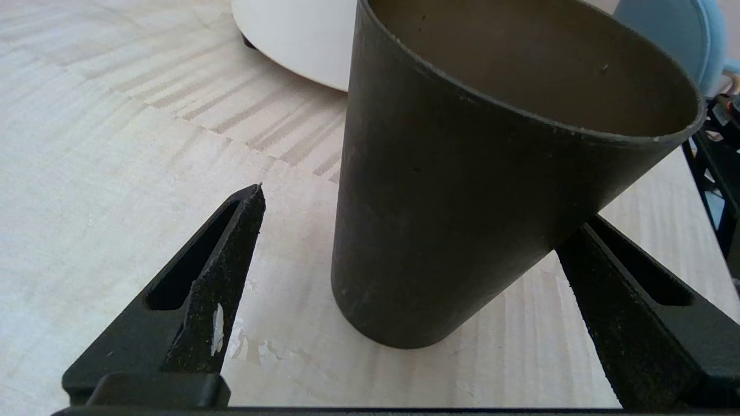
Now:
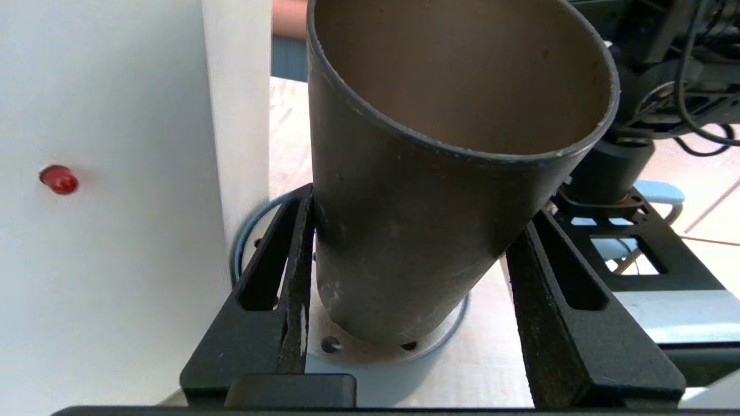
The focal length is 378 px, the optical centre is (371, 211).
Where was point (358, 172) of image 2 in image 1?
on the gripper
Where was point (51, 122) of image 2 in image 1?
out of view
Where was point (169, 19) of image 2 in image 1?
out of view
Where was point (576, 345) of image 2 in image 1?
on the gripper
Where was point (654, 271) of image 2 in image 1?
out of view
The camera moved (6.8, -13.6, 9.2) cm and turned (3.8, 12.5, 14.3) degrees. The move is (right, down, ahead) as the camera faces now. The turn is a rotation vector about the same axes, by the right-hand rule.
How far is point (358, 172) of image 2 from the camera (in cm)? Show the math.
In image 1: it moves with the camera, so can't triangulate
Depth ≈ 9.2 cm
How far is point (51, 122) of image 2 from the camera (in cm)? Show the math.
In image 1: out of view, so can't triangulate
Depth ≈ 8.5 cm
